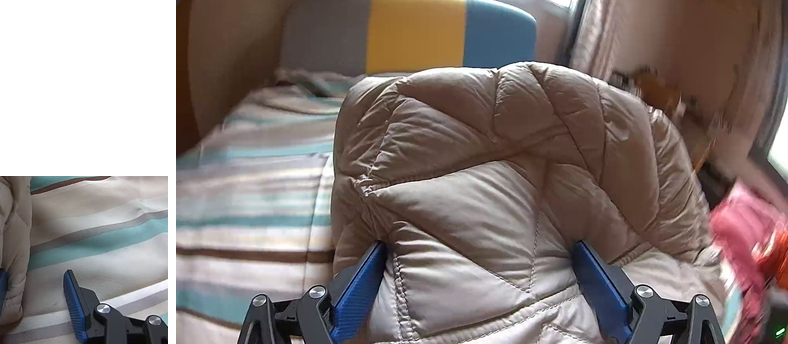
Along the viewing direction, how far away is the striped bedspread @ (134, 200) in cm? Reply in plain English.

Roughly 17.4cm.

Work out how far the point at (106, 262) is from the camera's viewpoint. Give it in cm. Reply in plain English.

Its depth is about 14.0cm.

Tell me the distance from the viewpoint to the point at (125, 284). Give it in cm. Reply in plain English.

Roughly 13.2cm from the viewpoint.

Who's closer to the camera, the point at (69, 213) or the point at (117, 306)? Reply in plain English.

Closer: the point at (117, 306)

I'd like to know the distance between the point at (25, 336) and the striped bedspread @ (134, 200). Give it in cm. Reply in plain English.

That's roughly 15.9cm.

I'm wondering how far the point at (106, 262) is from the point at (125, 284). Give it in cm. Reply in plain English.

About 2.3cm apart.

Camera distance of the point at (159, 219) in cm? Reply in plain English.

The camera is 16.1cm from the point at (159, 219).

Can you tell how far the point at (17, 187) is from the camera in cm? Reply in plain English.

Its depth is about 9.8cm.

